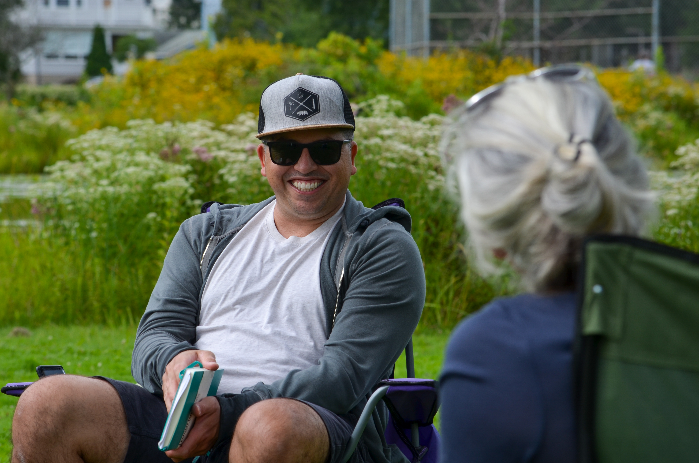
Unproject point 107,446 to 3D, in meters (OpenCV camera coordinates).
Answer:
(-0.74, 0.65, 2.17)

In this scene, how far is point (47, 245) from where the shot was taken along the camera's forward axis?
5.85 meters

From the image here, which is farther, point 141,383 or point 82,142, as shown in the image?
point 82,142

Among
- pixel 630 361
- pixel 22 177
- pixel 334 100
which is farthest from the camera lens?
pixel 22 177

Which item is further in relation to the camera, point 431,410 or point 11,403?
point 11,403

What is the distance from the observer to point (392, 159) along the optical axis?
215 inches

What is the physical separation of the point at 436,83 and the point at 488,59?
1.64m

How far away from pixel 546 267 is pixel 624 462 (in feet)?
1.05

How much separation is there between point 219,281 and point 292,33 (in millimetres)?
35594

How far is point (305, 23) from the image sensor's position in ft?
116

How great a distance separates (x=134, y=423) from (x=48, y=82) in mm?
53476

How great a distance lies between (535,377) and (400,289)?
4.29 ft

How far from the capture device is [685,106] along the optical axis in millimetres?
14085

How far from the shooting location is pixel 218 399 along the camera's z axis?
2.19 metres

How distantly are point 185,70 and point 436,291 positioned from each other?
376 inches

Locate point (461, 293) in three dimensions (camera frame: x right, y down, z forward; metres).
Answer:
(0.85, 0.47, 5.45)

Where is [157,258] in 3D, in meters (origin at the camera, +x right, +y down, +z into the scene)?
(-1.48, 0.21, 5.50)

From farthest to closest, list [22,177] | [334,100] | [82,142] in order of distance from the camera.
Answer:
[22,177] > [82,142] > [334,100]

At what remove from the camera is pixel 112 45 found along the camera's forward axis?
5809 cm

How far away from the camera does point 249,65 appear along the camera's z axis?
13.7 meters

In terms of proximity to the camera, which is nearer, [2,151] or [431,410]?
[431,410]

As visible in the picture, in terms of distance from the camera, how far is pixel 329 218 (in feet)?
8.98

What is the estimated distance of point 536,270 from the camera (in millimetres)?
1208
